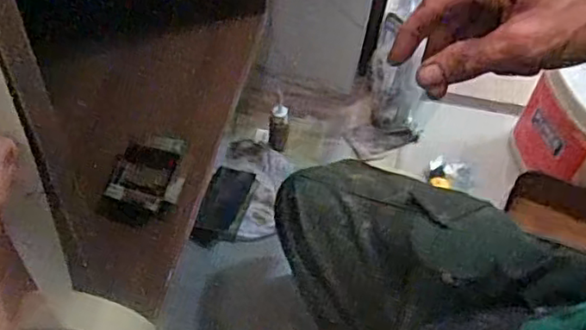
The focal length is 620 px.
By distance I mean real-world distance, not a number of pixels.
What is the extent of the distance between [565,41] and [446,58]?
2.49 inches

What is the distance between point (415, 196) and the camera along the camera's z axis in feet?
2.147

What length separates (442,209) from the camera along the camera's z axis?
625mm

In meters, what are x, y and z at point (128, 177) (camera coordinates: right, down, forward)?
(-0.184, 0.013, 0.680)

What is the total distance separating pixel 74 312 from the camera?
14.50 inches

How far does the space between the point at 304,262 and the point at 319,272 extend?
0.092ft

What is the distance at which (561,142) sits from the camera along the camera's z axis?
940 mm

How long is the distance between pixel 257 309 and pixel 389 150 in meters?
0.379

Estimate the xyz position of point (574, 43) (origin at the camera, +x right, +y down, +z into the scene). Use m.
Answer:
(0.152, -0.065, 0.363)

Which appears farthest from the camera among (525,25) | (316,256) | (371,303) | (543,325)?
(316,256)

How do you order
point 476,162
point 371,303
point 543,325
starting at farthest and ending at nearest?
point 476,162
point 371,303
point 543,325

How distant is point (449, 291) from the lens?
1.864 feet

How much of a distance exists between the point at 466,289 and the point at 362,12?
57.8 cm

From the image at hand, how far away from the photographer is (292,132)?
3.535 feet

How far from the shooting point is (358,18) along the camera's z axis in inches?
40.42

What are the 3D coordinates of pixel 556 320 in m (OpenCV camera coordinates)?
(0.186, 0.111, 0.458)

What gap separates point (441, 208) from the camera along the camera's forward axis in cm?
62.8

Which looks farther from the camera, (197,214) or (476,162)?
(476,162)

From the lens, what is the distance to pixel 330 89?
3.677ft

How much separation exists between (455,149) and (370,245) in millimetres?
475

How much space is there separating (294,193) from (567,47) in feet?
1.406

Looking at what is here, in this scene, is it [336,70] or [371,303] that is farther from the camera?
[336,70]

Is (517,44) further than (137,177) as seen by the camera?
No
